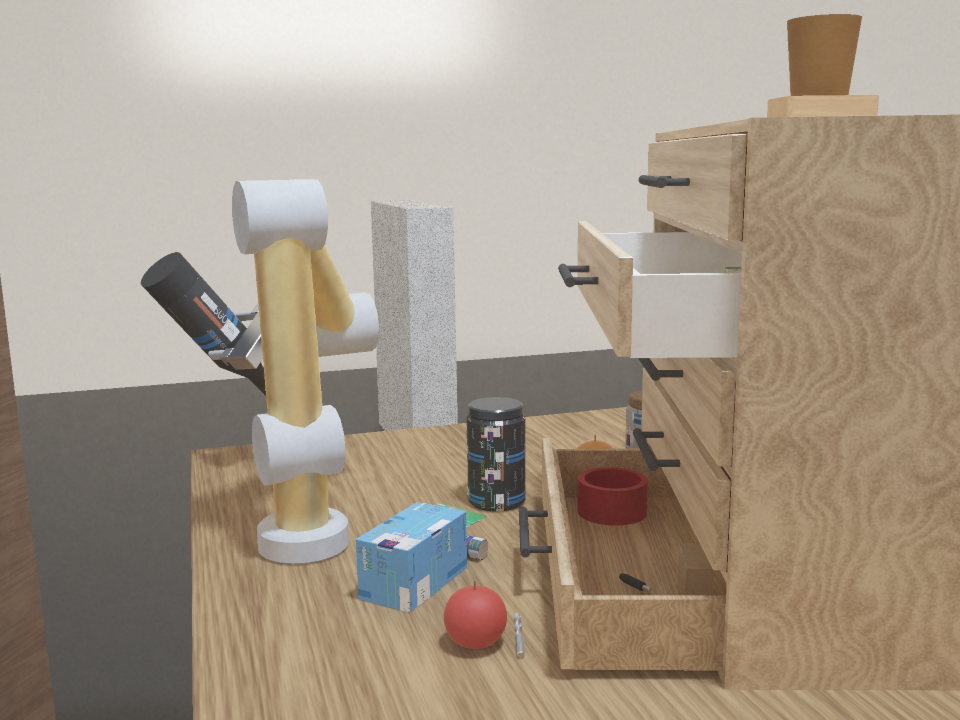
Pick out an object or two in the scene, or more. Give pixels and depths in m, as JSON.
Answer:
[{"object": "box", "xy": [411, 556], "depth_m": 1.002}, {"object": "tray", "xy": [823, 106], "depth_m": 0.881}]

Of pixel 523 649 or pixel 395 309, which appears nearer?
pixel 523 649

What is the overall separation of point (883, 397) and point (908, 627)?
0.219 meters

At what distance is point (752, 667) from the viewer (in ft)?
2.795

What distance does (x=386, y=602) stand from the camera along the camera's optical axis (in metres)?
1.023

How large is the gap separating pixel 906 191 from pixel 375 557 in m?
0.640

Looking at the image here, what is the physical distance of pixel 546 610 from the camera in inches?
39.84

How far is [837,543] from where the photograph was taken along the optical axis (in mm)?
824

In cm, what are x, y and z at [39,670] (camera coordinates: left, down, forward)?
(86.2, 60.7, 180.9)

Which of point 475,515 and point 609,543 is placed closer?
point 609,543

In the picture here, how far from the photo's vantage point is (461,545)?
1.101 m

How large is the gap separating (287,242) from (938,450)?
72.3 cm

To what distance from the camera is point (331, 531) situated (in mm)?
1147

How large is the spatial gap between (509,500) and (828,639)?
1.736 ft

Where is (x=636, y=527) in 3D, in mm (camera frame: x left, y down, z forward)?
(-203, 218, 1202)

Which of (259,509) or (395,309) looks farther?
(395,309)

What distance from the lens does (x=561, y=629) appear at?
865 millimetres

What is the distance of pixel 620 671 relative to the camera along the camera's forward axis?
890 millimetres
